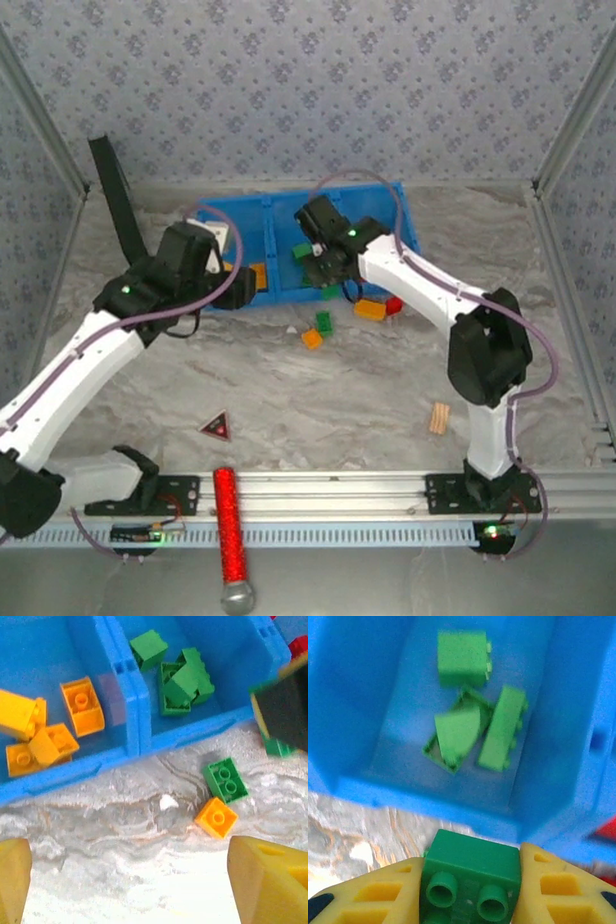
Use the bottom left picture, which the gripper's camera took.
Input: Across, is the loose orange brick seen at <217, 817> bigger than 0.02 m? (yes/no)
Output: yes
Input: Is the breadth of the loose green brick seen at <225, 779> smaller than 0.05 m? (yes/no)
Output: yes
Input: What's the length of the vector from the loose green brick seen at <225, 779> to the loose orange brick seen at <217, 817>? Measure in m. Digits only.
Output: 0.044
